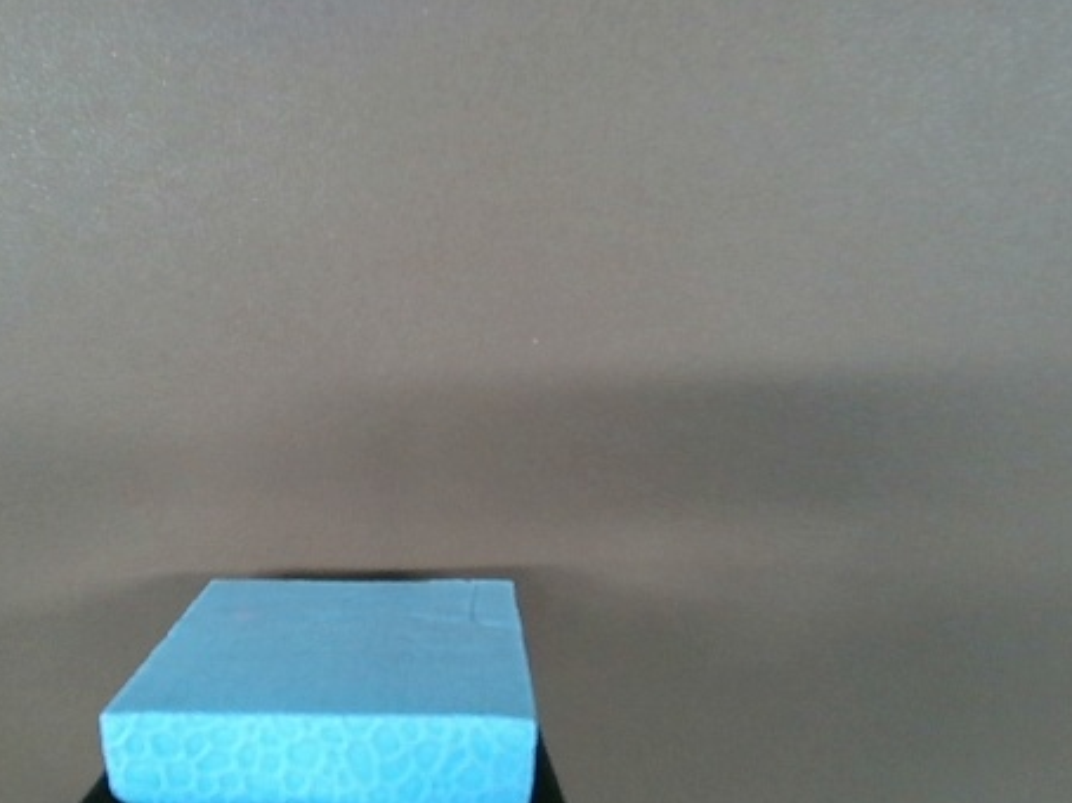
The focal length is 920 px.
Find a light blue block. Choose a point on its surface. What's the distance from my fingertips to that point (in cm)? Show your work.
Where the fingertips would meet: pixel (344, 768), depth ≈ 16.4 cm
Light blue block: pixel (322, 740), depth ≈ 12.3 cm
Ahead = object depth - fingertip depth = 12.3 - 16.4 = -4.1 cm
Right of the fingertips ≈ 0.0 cm
Down from the fingertips ≈ -1.9 cm
Total distance = √(ahead² + right² + down²) = √((-4.1)² + 0.0² + (-1.9)²) = 4.5 cm
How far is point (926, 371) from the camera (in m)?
0.191
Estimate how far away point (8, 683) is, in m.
0.202
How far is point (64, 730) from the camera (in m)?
0.204
